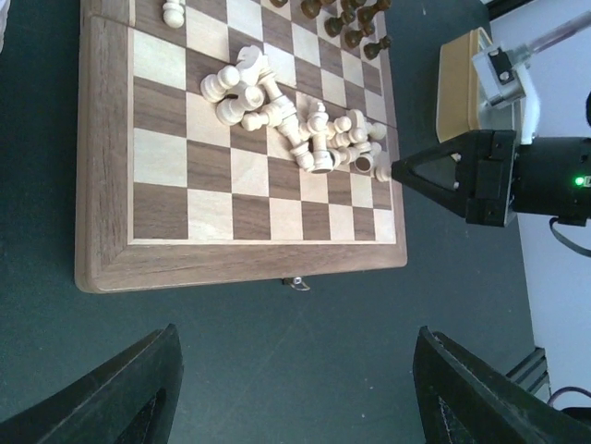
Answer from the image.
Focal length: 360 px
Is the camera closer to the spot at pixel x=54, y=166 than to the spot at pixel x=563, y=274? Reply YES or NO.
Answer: YES
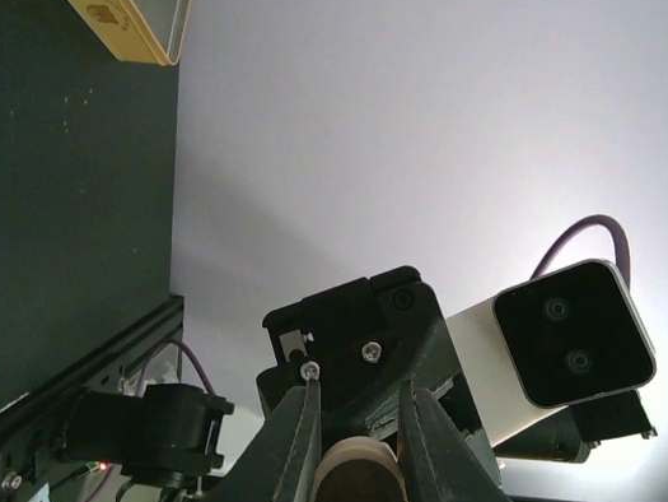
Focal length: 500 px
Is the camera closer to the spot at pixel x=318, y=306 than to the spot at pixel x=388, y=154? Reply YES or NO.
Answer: YES
